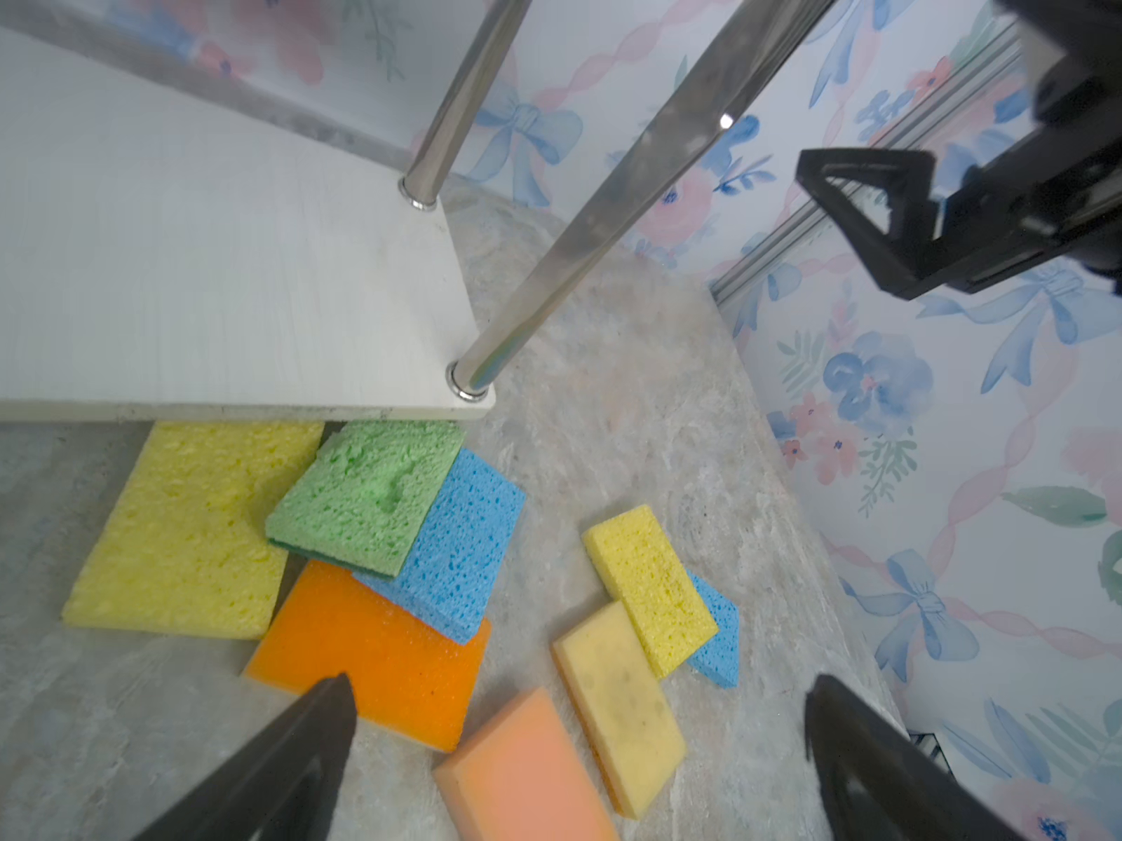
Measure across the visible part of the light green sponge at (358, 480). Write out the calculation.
True size ≈ 7.1 cm
Opposite edges: (315, 459), (426, 514)
Size in the image = √((426 − 315)² + (514 − 459)²) = 124 px
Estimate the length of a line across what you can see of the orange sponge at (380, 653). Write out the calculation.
True size ≈ 11.3 cm
Opposite edges: (278, 614), (473, 688)
Size in the image = √((473 − 278)² + (688 − 614)²) = 209 px
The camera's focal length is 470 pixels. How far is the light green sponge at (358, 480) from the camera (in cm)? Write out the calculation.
Distance from the camera = focal length × true size / size in the image = 470 × 7.1 / 124 = 26.9 cm
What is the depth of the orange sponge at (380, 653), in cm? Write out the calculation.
Distance from the camera = focal length × true size / size in the image = 470 × 11.3 / 209 = 25.4 cm
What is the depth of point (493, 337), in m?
0.283
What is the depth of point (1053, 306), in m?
0.580
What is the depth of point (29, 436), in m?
0.224
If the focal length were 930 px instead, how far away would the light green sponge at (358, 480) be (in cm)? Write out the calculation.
Distance from the camera = focal length × true size / size in the image = 930 × 7.1 / 124 = 53.2 cm
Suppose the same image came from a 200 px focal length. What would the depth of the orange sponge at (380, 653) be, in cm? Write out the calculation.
Distance from the camera = focal length × true size / size in the image = 200 × 11.3 / 209 = 10.8 cm
